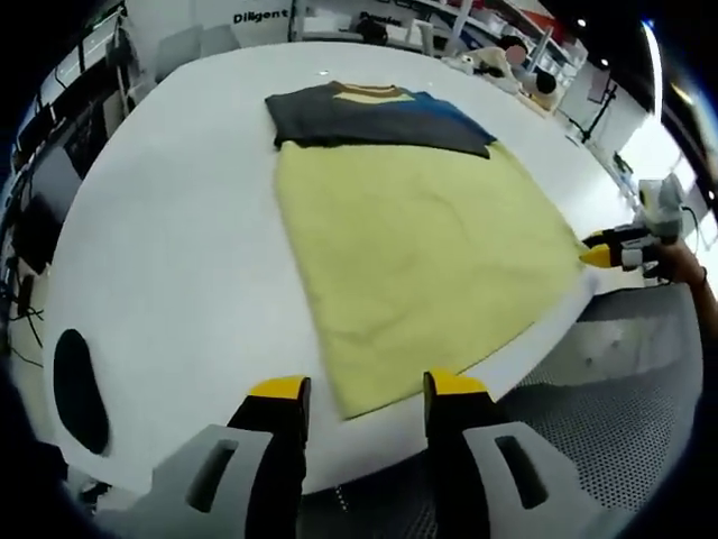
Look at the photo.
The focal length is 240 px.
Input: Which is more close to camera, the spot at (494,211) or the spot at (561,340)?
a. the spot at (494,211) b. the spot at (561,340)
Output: b
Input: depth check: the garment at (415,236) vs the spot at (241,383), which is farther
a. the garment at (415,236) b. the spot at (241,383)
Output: a
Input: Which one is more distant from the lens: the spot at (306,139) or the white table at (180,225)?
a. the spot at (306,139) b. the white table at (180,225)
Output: a
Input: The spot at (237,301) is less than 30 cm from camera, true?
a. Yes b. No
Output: a
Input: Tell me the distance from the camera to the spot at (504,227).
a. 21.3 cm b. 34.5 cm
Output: a
